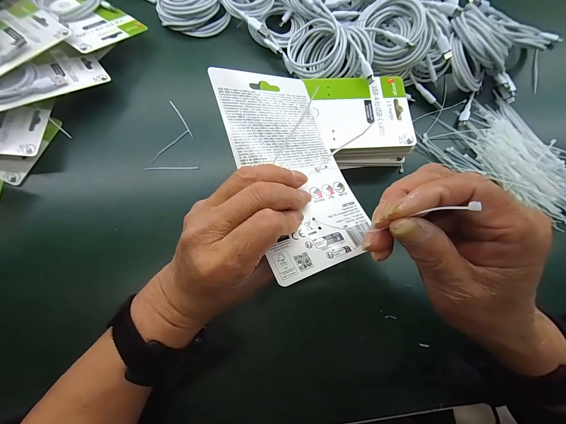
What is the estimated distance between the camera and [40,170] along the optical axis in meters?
0.331

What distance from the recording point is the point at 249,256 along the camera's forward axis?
0.156 metres

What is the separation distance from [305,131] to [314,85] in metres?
0.116

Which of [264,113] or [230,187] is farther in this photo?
[264,113]

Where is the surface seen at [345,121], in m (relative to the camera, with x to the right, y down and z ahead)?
(0.075, -0.108, 0.307)

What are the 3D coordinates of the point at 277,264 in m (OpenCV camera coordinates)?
(-0.004, 0.037, 0.179)

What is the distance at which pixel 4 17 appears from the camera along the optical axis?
0.310 m

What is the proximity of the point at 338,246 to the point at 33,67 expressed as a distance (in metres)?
0.417

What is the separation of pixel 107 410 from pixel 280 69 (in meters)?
0.447

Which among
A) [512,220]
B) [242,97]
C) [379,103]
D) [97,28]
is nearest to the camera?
[512,220]

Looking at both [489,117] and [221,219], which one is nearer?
[221,219]

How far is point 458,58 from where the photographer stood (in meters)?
0.326

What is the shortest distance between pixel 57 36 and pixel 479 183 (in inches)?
18.17

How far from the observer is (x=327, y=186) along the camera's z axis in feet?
0.748

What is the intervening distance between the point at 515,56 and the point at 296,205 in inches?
18.40

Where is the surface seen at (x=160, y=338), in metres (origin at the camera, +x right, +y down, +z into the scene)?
(-0.094, 0.098, 0.198)

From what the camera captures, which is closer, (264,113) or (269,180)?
(269,180)

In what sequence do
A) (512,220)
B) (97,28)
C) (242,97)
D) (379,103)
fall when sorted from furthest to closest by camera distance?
(97,28)
(379,103)
(242,97)
(512,220)

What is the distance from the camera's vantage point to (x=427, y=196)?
0.141 m

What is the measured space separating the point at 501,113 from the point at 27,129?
609 mm

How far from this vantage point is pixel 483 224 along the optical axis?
5.59 inches

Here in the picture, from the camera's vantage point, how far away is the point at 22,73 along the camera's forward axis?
0.302m

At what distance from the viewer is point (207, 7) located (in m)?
0.372
